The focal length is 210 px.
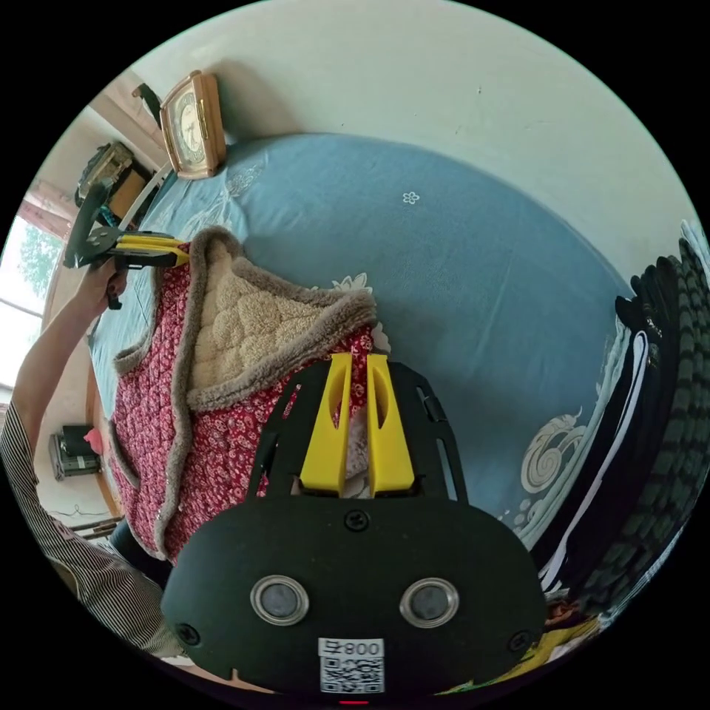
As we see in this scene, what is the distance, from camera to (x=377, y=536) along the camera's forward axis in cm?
4.2

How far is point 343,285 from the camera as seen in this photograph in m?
0.201
